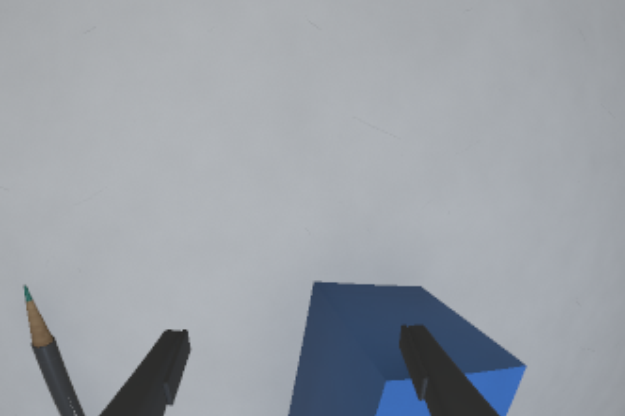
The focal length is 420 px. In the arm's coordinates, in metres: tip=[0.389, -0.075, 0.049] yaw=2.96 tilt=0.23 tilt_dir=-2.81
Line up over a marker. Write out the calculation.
Marker: pixel (55, 373)
Going straight down, the gripper lands at: (263, 268)
Gap right in the image ≈ -0.110 m
Gap up in the image ≈ -0.046 m
Image right, in the arm's axes = (cos(yaw), sin(yaw)) = (cos(2.96), sin(2.96)) = (-0.984, 0.181)
Image up, in the arm's axes = (-sin(yaw), cos(yaw)) = (-0.181, -0.984)
Move = gap right * image right + gap up * image up = -0.110 * (-0.984, 0.181) + (-0.046) * (-0.181, -0.984) = (0.117, 0.025) m
Target = tip + move = (0.389, -0.075) + (0.117, 0.025) = (0.506, -0.050) m
Length of the move = sqrt(0.117^2 + 0.025^2) = 0.120 m
Lined up before the move (within 0.02 m)? 0.120 >= 0.02, so no
